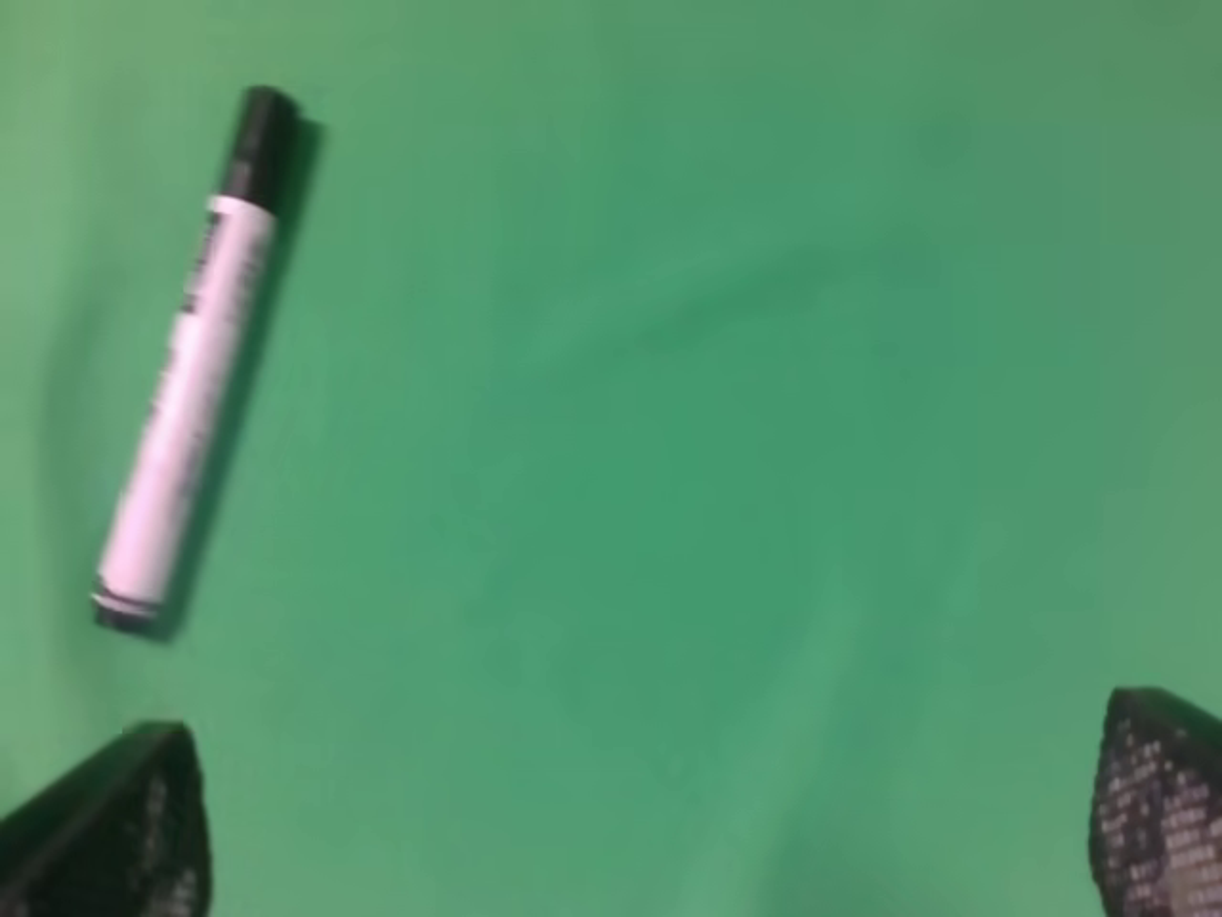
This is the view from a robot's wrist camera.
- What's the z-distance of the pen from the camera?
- Approx. 29.9cm.
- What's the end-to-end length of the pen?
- Approx. 14.6cm.
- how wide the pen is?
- Approx. 2.0cm.
